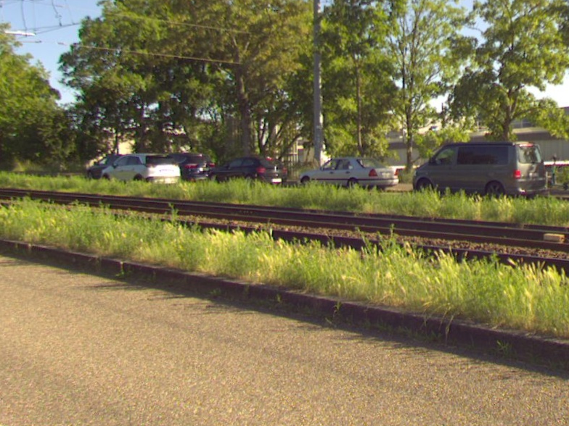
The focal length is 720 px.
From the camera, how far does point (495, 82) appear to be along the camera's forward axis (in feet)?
103

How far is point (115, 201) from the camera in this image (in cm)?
2527

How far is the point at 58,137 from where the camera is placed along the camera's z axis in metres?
66.5

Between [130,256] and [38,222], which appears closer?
[130,256]

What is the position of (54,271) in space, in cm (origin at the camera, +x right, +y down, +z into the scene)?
(-286, 69, 984)

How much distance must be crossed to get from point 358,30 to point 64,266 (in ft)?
88.6

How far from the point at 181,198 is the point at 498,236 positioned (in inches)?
481

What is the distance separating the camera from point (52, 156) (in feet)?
216

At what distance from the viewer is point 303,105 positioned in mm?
41499

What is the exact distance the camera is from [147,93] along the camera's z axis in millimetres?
50797

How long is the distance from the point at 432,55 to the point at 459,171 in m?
16.6

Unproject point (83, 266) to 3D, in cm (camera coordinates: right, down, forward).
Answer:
(-248, 63, 973)

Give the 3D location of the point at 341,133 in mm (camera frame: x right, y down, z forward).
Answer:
(3856, -5178, 48361)

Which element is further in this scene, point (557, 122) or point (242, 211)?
point (557, 122)

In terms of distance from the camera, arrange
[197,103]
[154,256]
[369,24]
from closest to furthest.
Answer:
1. [154,256]
2. [369,24]
3. [197,103]

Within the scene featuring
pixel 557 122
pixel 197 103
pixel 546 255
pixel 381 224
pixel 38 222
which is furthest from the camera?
pixel 197 103

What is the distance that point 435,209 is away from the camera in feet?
51.9

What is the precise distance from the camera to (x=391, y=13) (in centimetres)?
3959

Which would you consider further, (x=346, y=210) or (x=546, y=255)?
(x=346, y=210)

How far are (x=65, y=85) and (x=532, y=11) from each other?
32758 mm

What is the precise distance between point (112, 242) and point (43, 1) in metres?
19.6

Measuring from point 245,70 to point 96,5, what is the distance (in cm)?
1190

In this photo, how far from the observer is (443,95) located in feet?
117
